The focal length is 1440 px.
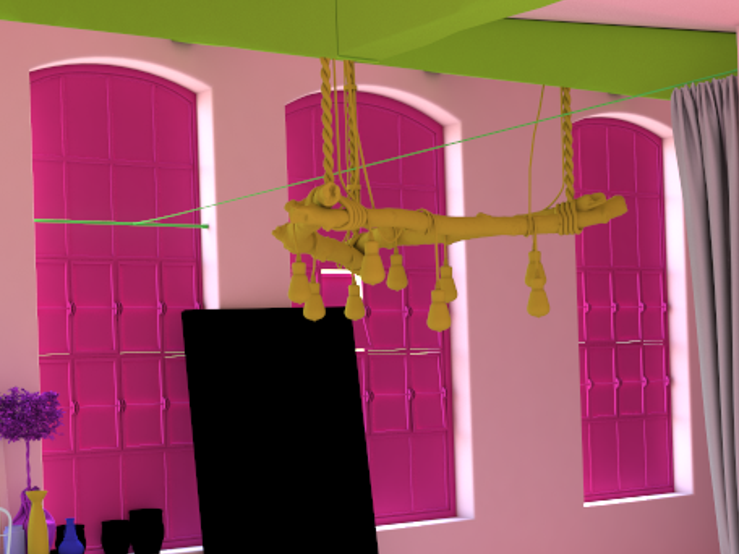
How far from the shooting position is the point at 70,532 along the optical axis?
25.0ft

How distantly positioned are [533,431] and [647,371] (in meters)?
1.54

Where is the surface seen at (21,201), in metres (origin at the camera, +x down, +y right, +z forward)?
(-0.43, -2.00, 8.23)

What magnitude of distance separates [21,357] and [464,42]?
10.5 ft

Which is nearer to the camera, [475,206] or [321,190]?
[321,190]

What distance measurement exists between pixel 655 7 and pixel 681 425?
7335 mm

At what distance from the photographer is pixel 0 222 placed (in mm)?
8142

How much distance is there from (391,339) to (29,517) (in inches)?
131

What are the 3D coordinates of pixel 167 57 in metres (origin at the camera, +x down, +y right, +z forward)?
(-1.34, -1.24, 8.88)

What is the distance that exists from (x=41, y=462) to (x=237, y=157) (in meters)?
2.32

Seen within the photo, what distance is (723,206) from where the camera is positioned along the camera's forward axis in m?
5.35

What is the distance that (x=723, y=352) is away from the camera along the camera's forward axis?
515 cm

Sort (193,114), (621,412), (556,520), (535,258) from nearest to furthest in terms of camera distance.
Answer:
(535,258) → (193,114) → (556,520) → (621,412)

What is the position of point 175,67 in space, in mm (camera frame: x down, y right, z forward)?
(-1288, -1195, 8914)

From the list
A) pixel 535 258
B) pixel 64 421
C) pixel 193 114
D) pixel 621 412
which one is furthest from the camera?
pixel 621 412

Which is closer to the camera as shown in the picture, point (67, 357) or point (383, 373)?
point (67, 357)

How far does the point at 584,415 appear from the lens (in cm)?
1115

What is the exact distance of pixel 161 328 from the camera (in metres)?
8.95

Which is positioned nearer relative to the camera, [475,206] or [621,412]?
[475,206]

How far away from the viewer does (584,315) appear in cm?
1122

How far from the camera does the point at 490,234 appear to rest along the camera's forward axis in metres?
6.34

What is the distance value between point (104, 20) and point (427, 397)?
18.0 feet

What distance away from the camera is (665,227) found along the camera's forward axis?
38.8ft
